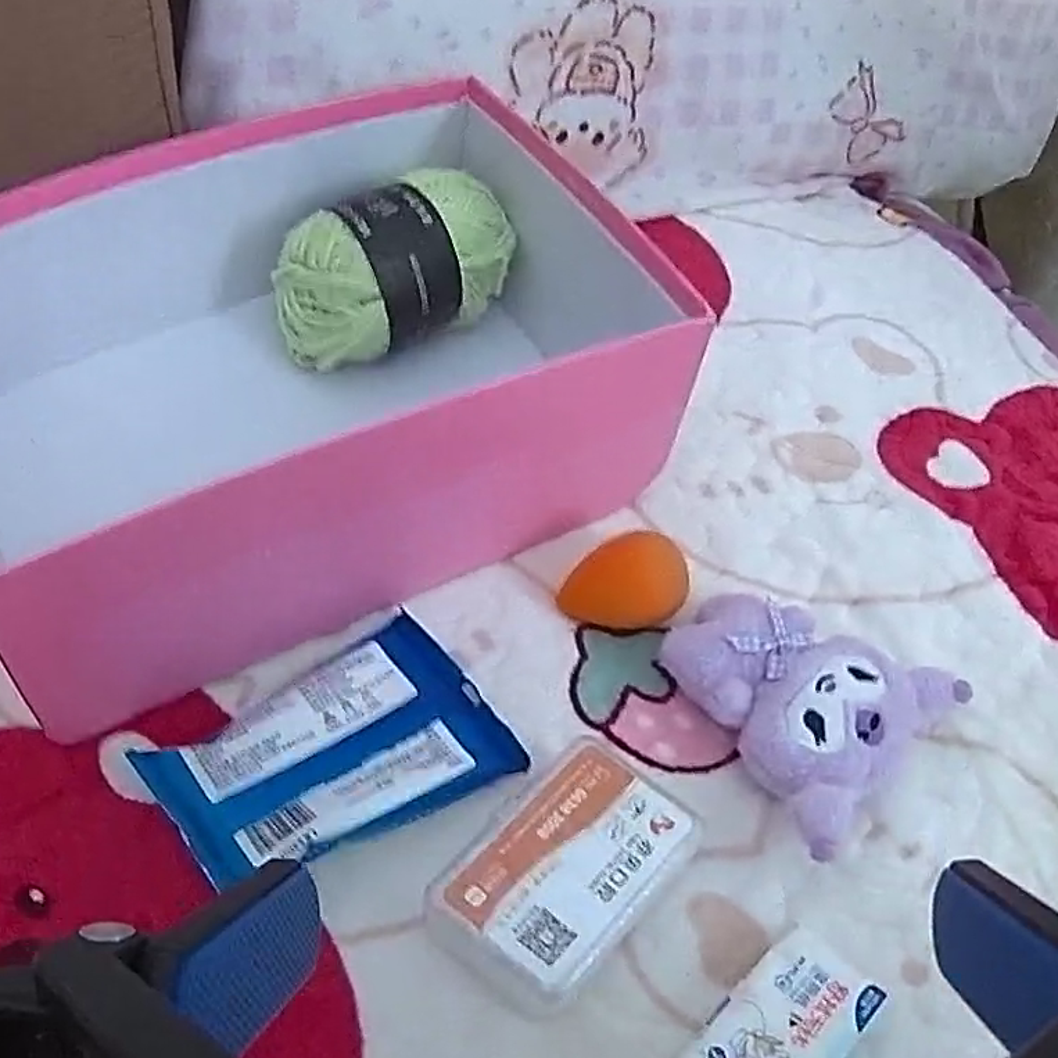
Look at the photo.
Of the two ends of the x-interval covering the orange label seen at (587,785) and the purple plush seen at (825,717), which, right or left, is set by the purple plush seen at (825,717)?
a: left
b: right
b
Would shoving the pink box seen at (316,486) rightward bring it closer to the middle of the picture?
a: yes
b: no
a
If the robot grabbed the purple plush seen at (825,717) when it meant to grab the blue wipes pack seen at (386,730), did it err to the left or right?
a: left
b: right
b
A crop window is centered on the blue wipes pack seen at (386,730). To re-center it on the orange label seen at (587,785), which way should it slide, left or right?
a: left
b: right
b
Would it be wrong to say the part of the pink box seen at (316,486) is in the right half of the picture?
a: yes
b: no
a
